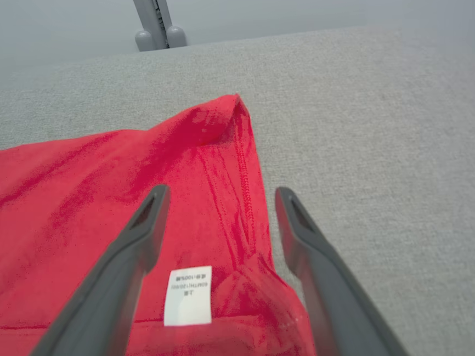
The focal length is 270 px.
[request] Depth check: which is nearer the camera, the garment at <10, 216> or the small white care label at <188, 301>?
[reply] The small white care label.
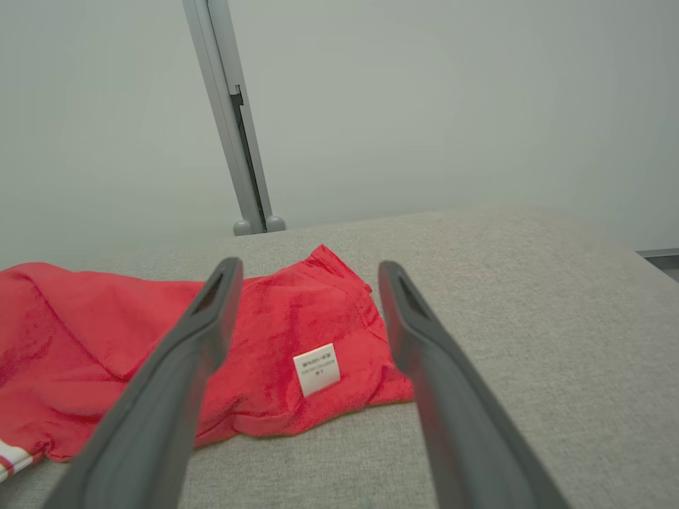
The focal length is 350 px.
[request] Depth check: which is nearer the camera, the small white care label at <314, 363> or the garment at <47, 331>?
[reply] The small white care label.
